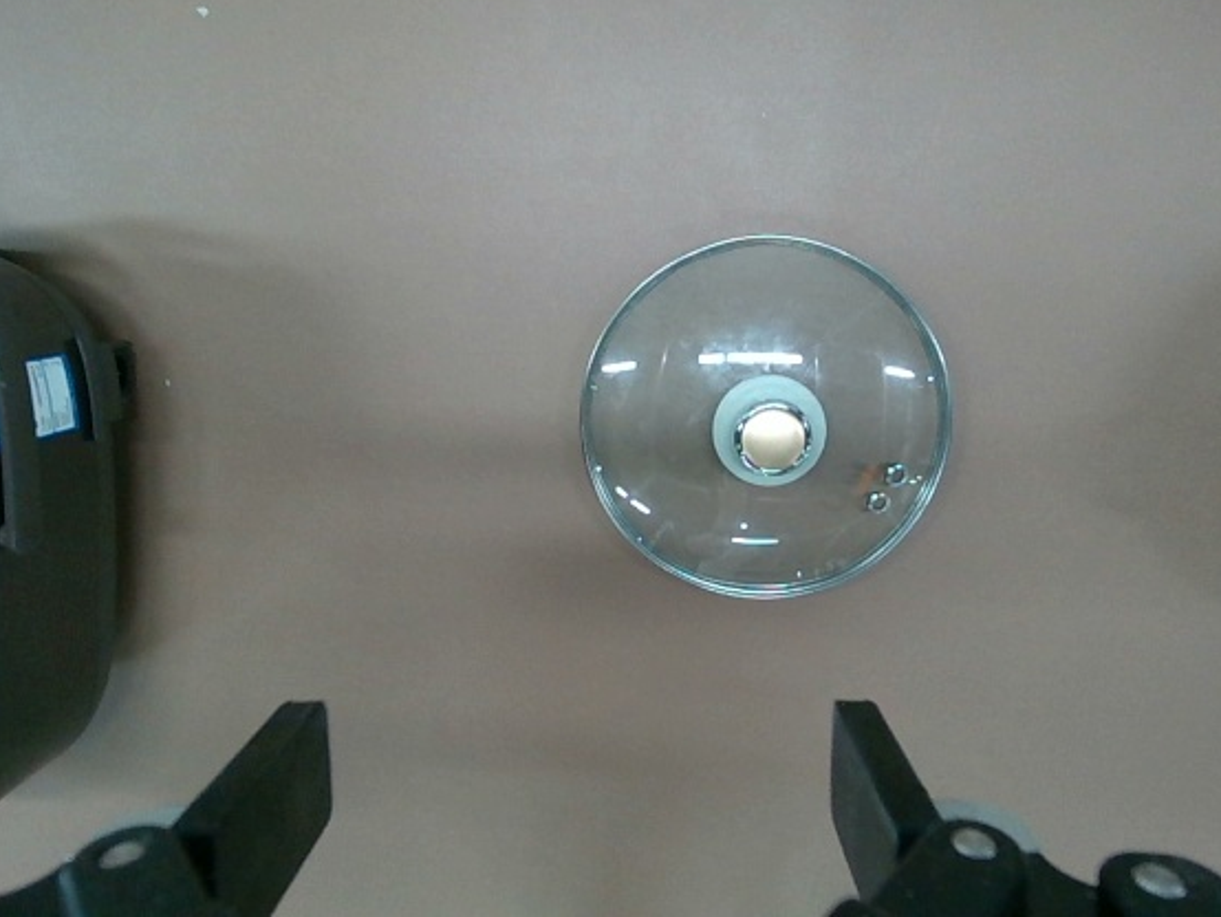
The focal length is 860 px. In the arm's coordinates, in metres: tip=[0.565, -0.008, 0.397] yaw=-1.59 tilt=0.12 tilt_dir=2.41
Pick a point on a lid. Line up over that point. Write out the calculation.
Lid: pixel (765, 400)
Where the gripper would land: (667, 386)
Error right in the image ~ 0.061 m
Error up in the image ~ -0.003 m
Image right, in the arm's axes = (cos(yaw), sin(yaw)) = (cos(-1.59), sin(-1.59)) = (-0.019, -1.000)
Image up, in the arm's axes = (-sin(yaw), cos(yaw)) = (1.000, -0.019)
Move = error right * image right + error up * image up = 0.061 * (-0.019, -1.000) + (-0.003) * (1.000, -0.019) = (-0.004, -0.061) m
Goal = tip + move = (0.565, -0.008) + (-0.004, -0.061) = (0.561, -0.069) m
Length of the move = sqrt((-0.004)**2 + (-0.061)**2) = 0.061 m
Already lined up (within 0.02 m)? 0.061 >= 0.02, so no
